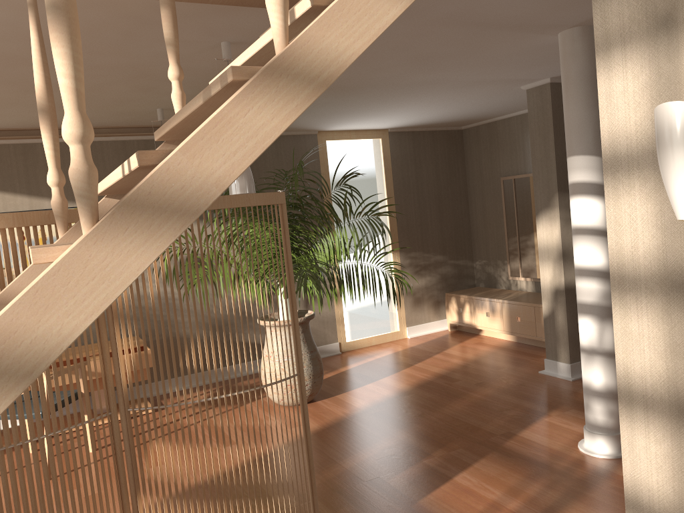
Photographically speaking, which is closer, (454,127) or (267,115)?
(267,115)

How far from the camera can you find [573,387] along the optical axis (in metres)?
4.60

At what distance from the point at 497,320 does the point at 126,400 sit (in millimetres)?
4664

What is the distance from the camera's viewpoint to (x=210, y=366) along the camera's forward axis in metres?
5.79

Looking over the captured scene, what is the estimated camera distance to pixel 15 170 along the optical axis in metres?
4.98

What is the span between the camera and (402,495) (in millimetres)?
3151

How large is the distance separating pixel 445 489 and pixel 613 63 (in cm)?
236

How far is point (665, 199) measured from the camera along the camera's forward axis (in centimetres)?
154

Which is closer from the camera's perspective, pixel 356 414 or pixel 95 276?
pixel 95 276

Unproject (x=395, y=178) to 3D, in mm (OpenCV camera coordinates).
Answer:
(613, -895, 6757)

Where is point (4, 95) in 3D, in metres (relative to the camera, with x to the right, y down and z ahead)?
(-2.14, -1.02, 3.75)

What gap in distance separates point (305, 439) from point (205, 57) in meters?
2.17

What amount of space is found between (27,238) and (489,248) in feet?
18.9

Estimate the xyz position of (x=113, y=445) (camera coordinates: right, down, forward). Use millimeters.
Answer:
(-872, 719, 2258)

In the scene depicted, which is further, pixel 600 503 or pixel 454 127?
pixel 454 127

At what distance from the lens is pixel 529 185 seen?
6.35 metres

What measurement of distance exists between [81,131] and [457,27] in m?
2.40

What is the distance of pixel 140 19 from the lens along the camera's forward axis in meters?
2.65

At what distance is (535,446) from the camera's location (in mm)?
3598

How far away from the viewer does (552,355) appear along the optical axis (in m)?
4.95

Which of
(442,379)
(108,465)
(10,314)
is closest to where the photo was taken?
(10,314)

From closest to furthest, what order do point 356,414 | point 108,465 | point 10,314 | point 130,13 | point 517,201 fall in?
point 10,314 → point 108,465 → point 130,13 → point 356,414 → point 517,201

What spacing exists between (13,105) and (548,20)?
347 centimetres
